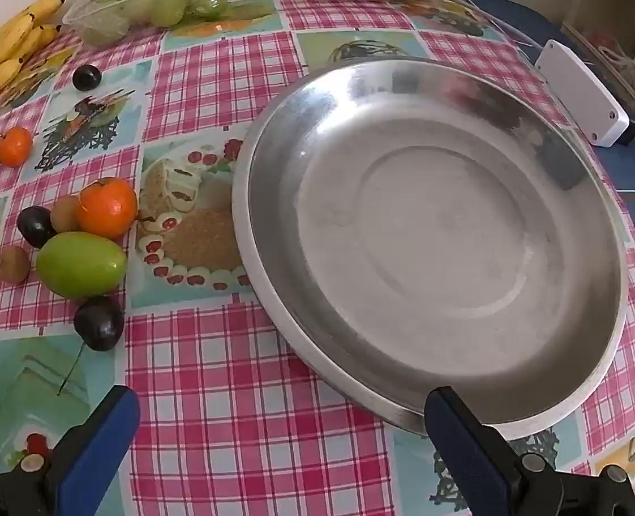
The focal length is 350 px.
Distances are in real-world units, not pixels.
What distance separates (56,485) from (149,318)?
12.2 cm

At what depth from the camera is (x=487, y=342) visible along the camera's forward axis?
0.162 metres

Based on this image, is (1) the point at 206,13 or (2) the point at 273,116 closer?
(2) the point at 273,116

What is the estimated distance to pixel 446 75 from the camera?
207 millimetres

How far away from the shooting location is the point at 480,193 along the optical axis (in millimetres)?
201

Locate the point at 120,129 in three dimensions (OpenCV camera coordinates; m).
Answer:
(-0.146, -0.102, 0.222)

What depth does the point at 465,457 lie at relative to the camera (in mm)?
75

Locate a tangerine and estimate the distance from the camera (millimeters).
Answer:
(108, 207), 158 millimeters

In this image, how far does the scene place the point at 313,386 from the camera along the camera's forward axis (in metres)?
0.151

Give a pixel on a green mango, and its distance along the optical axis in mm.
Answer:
[80,264], 141 mm

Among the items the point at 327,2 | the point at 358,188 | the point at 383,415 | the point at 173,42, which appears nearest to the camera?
the point at 383,415

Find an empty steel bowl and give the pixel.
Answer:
(559,354)

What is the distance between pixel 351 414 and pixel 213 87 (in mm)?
244

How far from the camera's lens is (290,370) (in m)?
0.154

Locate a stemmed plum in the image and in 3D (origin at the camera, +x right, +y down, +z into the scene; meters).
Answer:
(99, 324), at (-0.105, 0.031, 0.142)

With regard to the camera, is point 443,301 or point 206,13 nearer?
point 443,301

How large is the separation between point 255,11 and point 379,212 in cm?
28.3

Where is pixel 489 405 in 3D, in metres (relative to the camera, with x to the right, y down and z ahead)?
(0.081, 0.065, 0.135)

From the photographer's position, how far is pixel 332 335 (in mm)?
159

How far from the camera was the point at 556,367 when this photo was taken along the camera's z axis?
0.146 metres

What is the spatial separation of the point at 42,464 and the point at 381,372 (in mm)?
136
